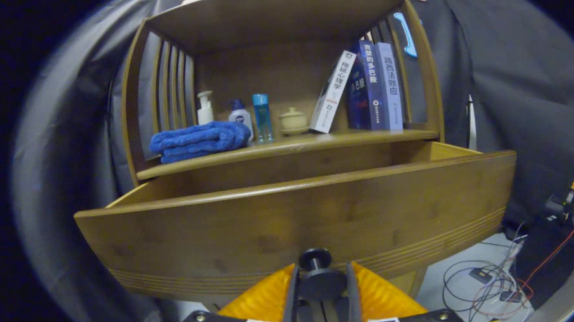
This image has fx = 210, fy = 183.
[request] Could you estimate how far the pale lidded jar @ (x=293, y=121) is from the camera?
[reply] around 529 millimetres
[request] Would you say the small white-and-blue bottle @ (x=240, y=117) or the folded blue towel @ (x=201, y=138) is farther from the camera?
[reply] the small white-and-blue bottle
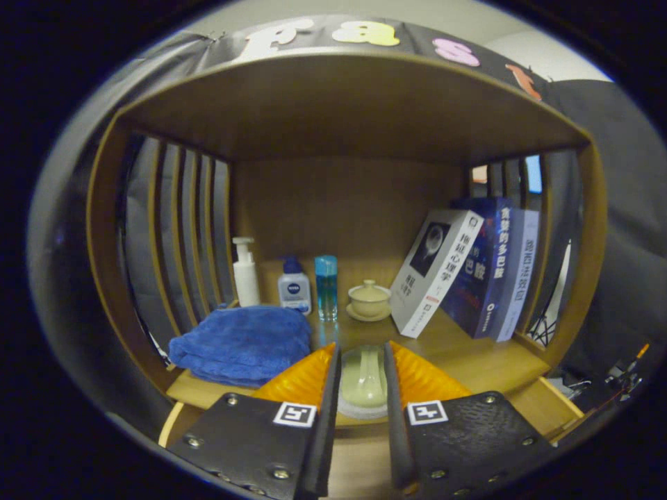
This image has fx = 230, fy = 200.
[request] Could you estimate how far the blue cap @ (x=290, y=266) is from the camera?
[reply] around 420 millimetres
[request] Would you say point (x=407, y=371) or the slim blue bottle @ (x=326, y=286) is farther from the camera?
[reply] the slim blue bottle @ (x=326, y=286)
